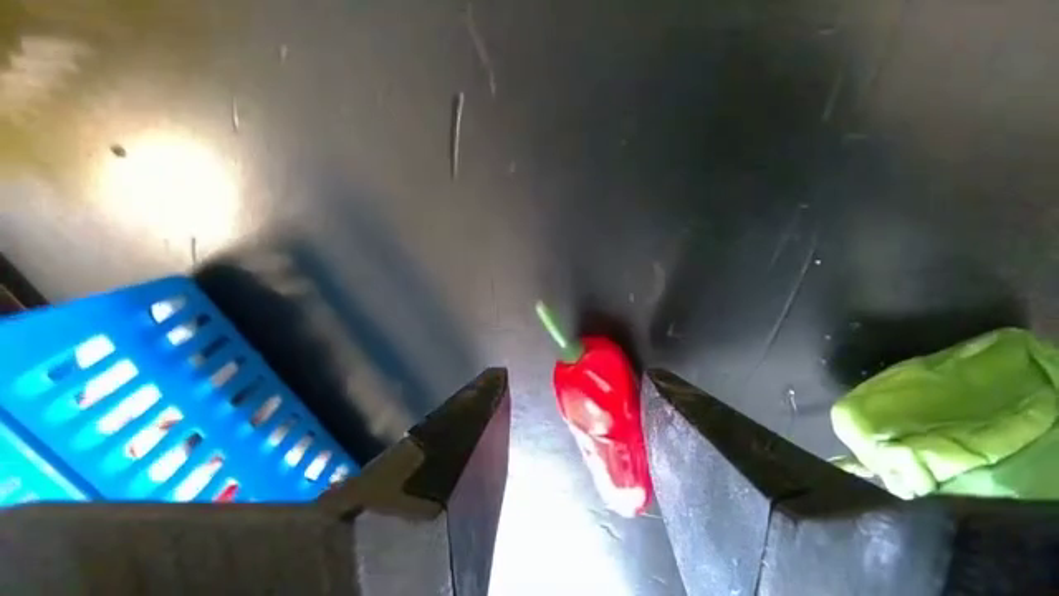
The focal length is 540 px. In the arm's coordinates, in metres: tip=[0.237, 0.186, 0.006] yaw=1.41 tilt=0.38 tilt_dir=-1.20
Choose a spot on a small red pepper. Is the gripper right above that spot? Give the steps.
Small red pepper: at (604, 421)
Where the gripper would land: (582, 395)
Error right in the picture ≈ 0.005 m
Error up in the picture ≈ -0.003 m
Picture right, in the arm's axes = (cos(yaw), sin(yaw)) = (cos(1.41), sin(1.41)) = (0.160, 0.987)
Picture up, in the arm's axes = (-sin(yaw), cos(yaw)) = (-0.987, 0.160)
Move = error right × picture right + error up × picture up = 0.005 × (0.160, 0.987) + (-0.003) × (-0.987, 0.160) = (0.004, 0.004) m
Target = tip + move = (0.237, 0.186) + (0.004, 0.004) = (0.241, 0.190) m
Length of the move = √(0.004² + 0.004²) = 0.006 m
Lined up (within 0.02 m)? 0.006 < 0.02, so yes
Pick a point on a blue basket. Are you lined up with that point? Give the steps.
Blue basket: at (141, 406)
Where the gripper would land: (582, 395)
Error right in the picture ≈ -0.098 m
Error up in the picture ≈ -0.010 m
Picture right, in the arm's axes = (cos(yaw), sin(yaw)) = (cos(1.41), sin(1.41)) = (0.160, 0.987)
Picture up, in the arm's axes = (-sin(yaw), cos(yaw)) = (-0.987, 0.160)
Move = error right × picture right + error up × picture up = -0.098 × (0.160, 0.987) + (-0.010) × (-0.987, 0.160) = (-0.006, -0.098) m
Target = tip + move = (0.237, 0.186) + (-0.006, -0.098) = (0.231, 0.088) m
Length of the move = √((-0.006)² + (-0.098)²) = 0.098 m
Lined up (within 0.02 m)? 0.098 ≥ 0.02, so no
